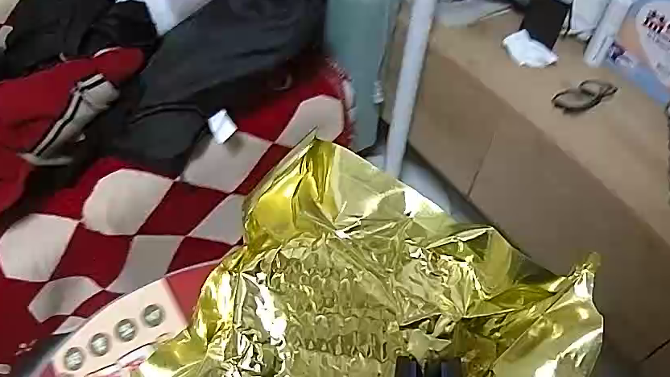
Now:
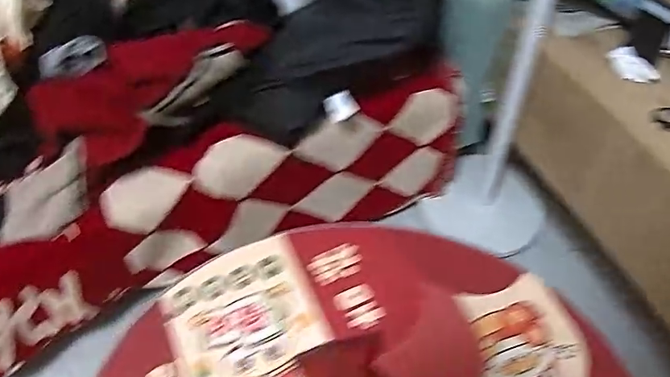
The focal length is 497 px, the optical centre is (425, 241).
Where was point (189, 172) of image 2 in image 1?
[77, 213]
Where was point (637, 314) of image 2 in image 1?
hidden
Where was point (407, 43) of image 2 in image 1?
[289, 50]
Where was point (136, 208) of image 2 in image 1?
[29, 257]
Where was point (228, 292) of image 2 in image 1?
[117, 345]
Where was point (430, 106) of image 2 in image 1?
[315, 115]
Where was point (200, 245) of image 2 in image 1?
[98, 287]
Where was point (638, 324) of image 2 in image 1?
hidden
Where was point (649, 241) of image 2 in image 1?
[560, 232]
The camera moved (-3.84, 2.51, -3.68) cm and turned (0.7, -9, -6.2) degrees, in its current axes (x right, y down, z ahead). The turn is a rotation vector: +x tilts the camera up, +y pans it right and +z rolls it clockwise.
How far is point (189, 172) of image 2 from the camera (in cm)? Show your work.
Same point in image 1: (77, 213)
Lens distortion: too large to triangulate
Estimated depth ≈ 72.0 cm
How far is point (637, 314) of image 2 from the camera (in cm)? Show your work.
Same point in image 1: hidden, so can't triangulate
Estimated depth ≈ 105.4 cm
